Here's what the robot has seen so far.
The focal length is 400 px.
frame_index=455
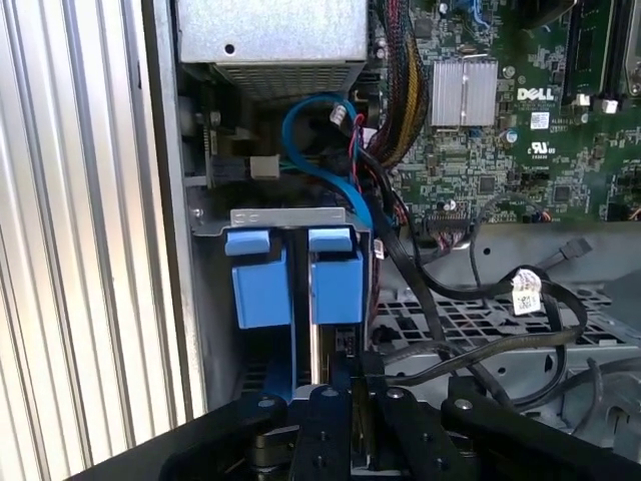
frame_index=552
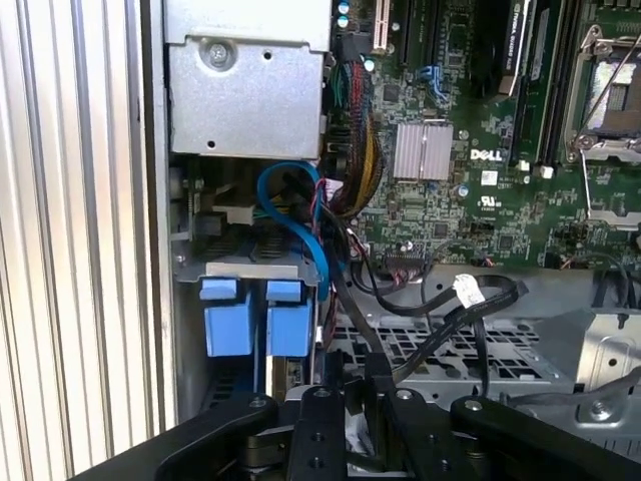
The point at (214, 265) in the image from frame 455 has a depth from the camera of 17.3 cm.
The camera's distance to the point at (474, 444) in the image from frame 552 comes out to 9.7 cm.
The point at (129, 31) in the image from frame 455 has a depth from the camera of 28.0 cm.
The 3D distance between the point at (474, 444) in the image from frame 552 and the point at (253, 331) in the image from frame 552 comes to 13.2 cm.
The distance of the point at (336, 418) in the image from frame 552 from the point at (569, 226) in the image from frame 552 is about 31.8 cm.
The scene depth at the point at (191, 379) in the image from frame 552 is 23.4 cm.
